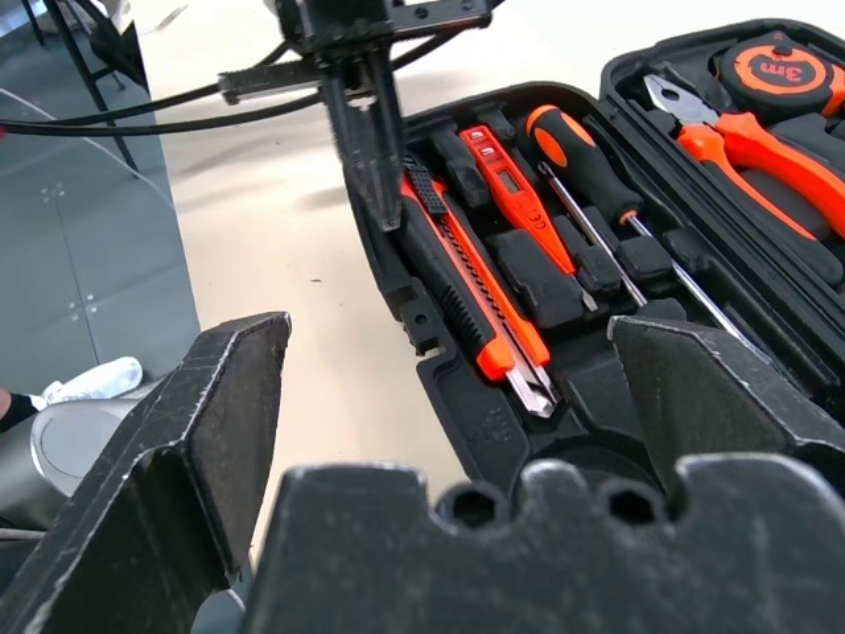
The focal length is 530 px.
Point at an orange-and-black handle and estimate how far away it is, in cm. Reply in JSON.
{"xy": [581, 147], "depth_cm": 25.9}
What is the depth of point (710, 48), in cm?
29.8
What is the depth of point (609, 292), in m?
0.217
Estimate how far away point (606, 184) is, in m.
0.247
